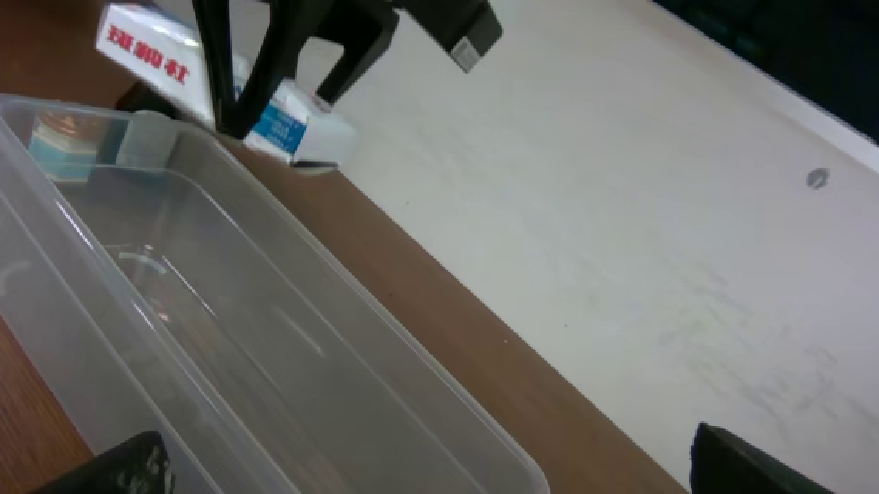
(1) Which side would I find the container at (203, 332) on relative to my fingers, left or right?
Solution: left
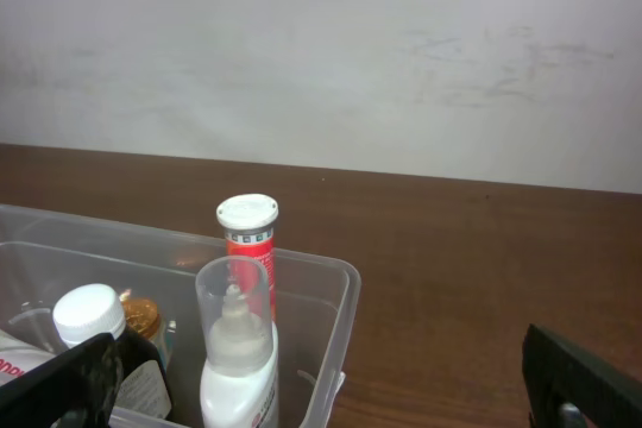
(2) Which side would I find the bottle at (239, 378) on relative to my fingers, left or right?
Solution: left
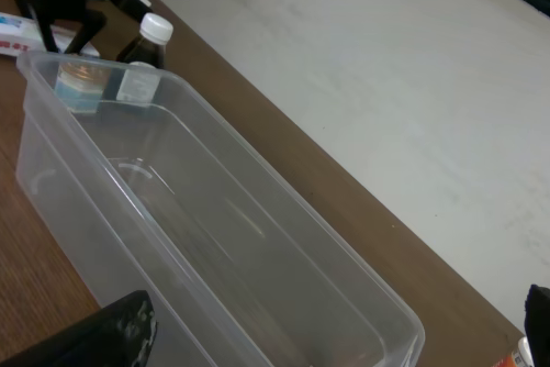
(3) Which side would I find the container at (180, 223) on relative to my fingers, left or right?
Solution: left
